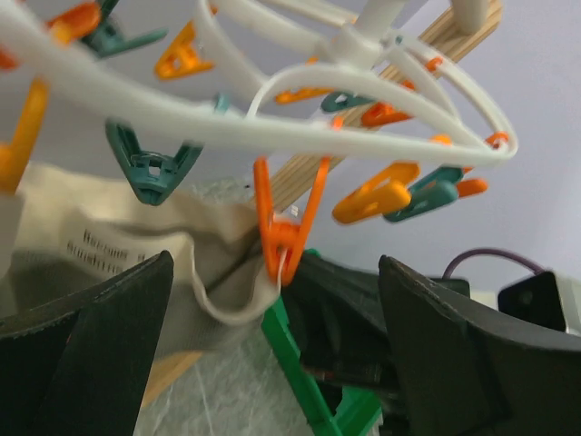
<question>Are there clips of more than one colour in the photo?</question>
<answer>Yes, there are.</answer>
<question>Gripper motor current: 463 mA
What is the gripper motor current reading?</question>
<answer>463 mA</answer>
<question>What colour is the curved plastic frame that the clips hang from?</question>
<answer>The curved plastic frame is white.</answer>
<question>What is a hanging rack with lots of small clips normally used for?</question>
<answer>Drying laundry</answer>
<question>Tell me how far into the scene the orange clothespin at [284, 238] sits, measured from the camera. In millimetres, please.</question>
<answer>151 mm.</answer>
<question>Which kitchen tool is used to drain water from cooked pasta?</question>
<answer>A colander</answer>
